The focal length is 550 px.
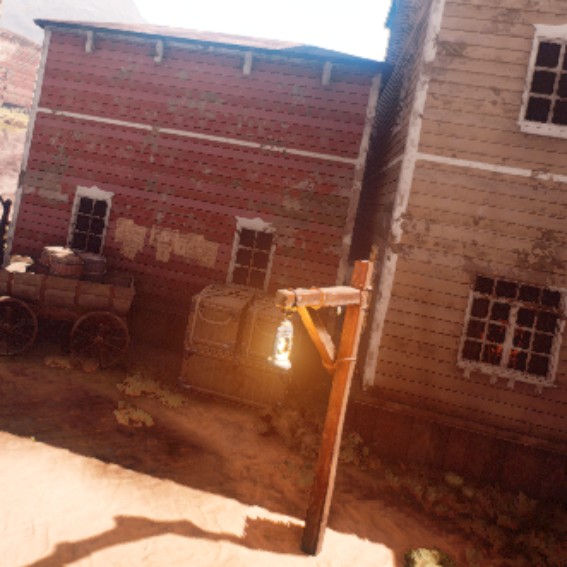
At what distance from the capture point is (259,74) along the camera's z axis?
11830 mm

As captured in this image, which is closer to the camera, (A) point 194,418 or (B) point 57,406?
(B) point 57,406

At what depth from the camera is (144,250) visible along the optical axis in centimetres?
1260

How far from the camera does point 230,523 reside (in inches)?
280

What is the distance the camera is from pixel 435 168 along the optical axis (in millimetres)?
9056

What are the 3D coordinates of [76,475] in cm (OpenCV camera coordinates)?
(-268, 238, 720)

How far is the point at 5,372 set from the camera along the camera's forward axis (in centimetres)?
965

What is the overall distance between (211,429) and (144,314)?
4351 mm

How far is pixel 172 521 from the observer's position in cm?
683

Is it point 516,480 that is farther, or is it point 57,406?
point 516,480

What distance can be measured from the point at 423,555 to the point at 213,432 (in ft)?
11.5

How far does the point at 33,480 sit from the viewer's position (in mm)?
6874

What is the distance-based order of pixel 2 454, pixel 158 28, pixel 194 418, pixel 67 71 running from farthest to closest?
pixel 158 28
pixel 67 71
pixel 194 418
pixel 2 454

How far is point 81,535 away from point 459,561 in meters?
4.56

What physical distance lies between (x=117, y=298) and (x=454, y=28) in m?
7.79

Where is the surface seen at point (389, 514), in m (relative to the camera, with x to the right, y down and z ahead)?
(1.35, 3.00, 8.27)

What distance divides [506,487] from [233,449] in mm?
4366

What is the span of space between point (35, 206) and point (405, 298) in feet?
29.2

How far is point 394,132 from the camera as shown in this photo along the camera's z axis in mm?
11013

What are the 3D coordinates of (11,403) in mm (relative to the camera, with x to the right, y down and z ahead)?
(-4324, 1841, 8608)

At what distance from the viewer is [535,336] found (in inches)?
373

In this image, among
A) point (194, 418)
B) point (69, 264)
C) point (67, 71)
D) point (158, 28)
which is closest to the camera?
point (194, 418)

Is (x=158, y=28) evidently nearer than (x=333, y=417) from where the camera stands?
No
